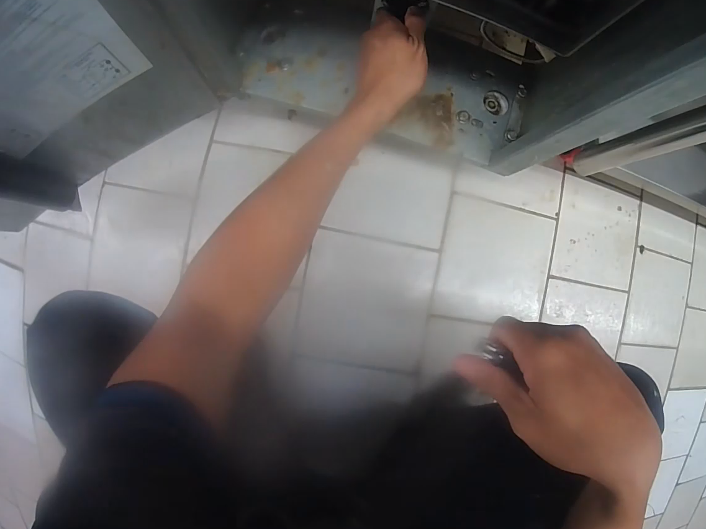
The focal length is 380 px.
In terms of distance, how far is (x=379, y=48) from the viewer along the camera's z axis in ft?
1.081

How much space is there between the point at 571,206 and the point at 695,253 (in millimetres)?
374

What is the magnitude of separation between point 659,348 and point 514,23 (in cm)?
72.0

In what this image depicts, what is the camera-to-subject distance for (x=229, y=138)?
0.577 metres

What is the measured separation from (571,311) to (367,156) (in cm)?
44.8

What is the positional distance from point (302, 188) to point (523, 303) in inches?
18.19

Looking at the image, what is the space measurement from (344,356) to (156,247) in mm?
362

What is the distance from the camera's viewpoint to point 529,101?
0.423 meters

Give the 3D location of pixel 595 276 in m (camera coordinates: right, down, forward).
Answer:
(0.441, 0.025, 0.600)

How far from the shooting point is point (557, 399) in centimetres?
17.5

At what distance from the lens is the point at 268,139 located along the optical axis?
22.75 inches

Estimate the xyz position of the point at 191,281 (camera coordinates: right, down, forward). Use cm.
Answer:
(-12.2, 1.3, 26.8)

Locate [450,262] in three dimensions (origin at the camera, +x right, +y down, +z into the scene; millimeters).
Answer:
(156, -4, 603)

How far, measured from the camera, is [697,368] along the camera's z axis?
23.72 inches

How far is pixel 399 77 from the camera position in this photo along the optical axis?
1.087 feet

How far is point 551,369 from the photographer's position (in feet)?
0.605

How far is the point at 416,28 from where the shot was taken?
0.328 m

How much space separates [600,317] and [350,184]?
515mm
